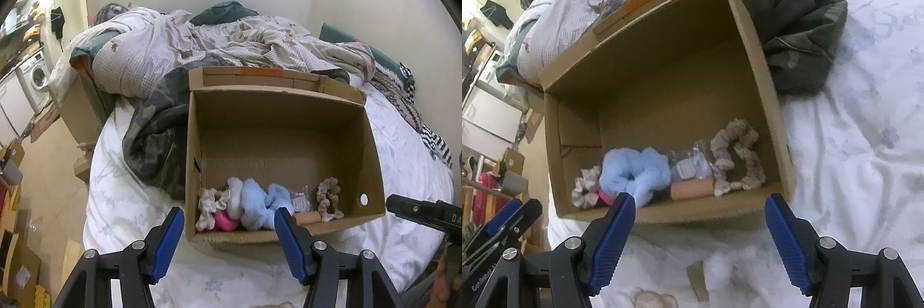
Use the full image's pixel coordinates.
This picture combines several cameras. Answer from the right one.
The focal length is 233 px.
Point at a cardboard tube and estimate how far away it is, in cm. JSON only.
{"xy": [691, 189], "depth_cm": 25.1}
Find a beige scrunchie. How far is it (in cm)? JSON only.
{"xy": [735, 159], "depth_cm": 25.1}
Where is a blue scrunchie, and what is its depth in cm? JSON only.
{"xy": [635, 169], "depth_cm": 27.7}
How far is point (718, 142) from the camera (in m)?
0.248
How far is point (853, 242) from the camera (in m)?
0.166
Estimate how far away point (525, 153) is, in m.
1.839
